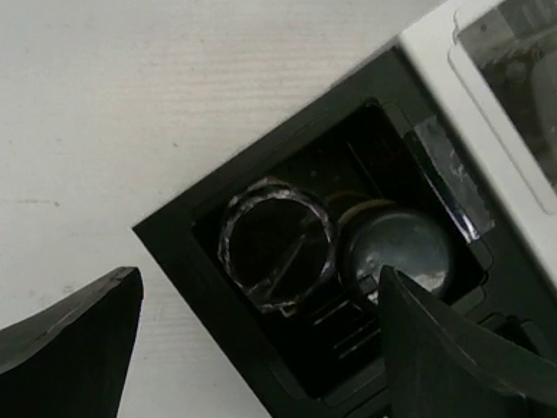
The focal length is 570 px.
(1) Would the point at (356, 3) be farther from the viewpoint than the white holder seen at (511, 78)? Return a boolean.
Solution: True
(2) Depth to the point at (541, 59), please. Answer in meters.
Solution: Estimated at 0.174 meters.
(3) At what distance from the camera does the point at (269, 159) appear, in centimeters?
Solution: The point at (269, 159) sits about 18.7 centimeters away.
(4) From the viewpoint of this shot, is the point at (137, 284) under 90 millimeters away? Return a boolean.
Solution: False
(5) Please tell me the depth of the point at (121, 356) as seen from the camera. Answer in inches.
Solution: Depth: 5.2 inches.
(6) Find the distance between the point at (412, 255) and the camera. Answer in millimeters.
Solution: Estimated at 192 millimeters.
